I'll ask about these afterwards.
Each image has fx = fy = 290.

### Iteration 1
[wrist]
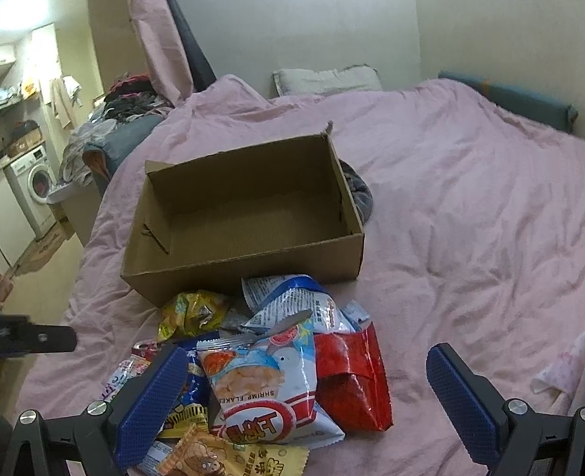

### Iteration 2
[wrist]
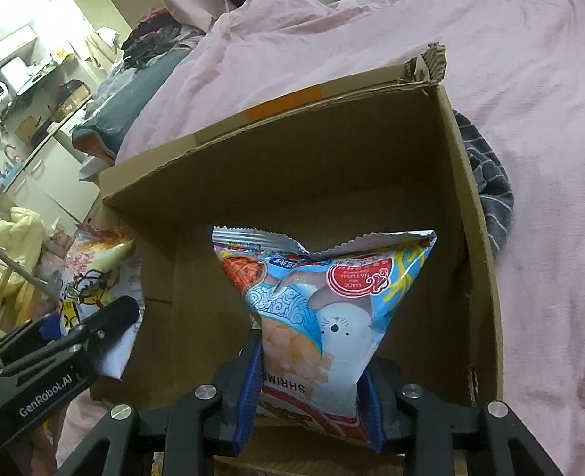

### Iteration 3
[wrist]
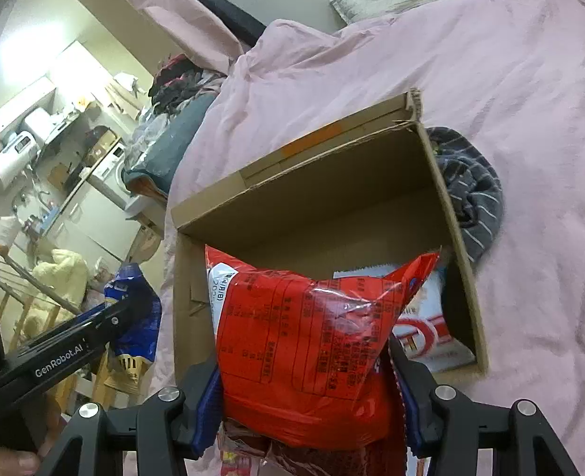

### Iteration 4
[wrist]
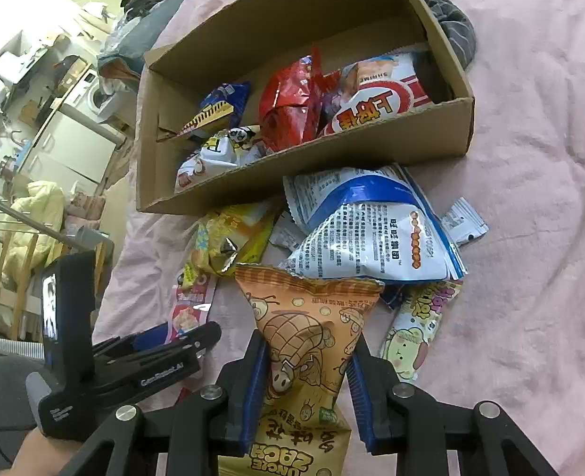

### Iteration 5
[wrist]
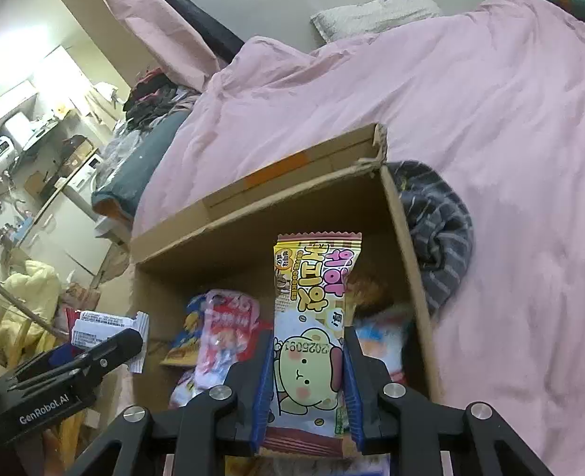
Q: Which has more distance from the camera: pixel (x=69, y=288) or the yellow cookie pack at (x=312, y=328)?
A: pixel (x=69, y=288)
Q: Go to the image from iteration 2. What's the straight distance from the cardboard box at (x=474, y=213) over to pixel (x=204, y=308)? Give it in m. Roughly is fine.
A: About 0.24 m apart.
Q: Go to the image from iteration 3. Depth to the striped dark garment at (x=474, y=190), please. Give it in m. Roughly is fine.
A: Approximately 0.25 m.
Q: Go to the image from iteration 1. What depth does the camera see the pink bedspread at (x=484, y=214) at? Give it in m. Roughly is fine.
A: Close to 0.40 m.
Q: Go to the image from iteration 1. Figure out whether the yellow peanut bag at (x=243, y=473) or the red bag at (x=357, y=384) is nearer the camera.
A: That would be the yellow peanut bag.
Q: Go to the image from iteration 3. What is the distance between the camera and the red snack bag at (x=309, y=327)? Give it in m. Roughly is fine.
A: Roughly 0.08 m.
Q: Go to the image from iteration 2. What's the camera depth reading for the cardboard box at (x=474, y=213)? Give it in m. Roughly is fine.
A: 0.10 m from the camera.
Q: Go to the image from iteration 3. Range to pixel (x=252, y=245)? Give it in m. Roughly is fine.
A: 0.38 m or so.
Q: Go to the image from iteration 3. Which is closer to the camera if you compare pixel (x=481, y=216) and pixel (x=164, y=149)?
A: Pretty sure it's pixel (x=481, y=216).
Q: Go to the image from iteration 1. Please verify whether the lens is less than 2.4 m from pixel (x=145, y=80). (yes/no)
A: Yes.
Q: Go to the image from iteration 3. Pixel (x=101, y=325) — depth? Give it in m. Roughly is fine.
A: It's about 0.15 m away.
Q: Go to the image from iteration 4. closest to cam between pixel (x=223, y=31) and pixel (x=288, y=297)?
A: Should be pixel (x=288, y=297).
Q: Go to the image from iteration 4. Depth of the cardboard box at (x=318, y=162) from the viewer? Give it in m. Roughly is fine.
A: Approximately 0.19 m.
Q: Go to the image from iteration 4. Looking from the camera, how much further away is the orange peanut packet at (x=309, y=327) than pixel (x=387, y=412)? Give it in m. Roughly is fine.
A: Estimated 0.03 m.
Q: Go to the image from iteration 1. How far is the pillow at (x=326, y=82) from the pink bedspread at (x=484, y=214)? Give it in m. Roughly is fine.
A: Roughly 1.41 m in a straight line.
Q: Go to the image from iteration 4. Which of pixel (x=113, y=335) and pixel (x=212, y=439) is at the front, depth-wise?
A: Closer: pixel (x=212, y=439)
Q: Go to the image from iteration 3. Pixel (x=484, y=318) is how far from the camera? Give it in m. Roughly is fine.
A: Maybe 0.21 m.
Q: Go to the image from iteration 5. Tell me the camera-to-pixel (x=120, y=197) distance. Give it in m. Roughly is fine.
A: The depth is 0.52 m.
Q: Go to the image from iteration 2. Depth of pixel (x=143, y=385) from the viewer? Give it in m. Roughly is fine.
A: About 0.22 m.
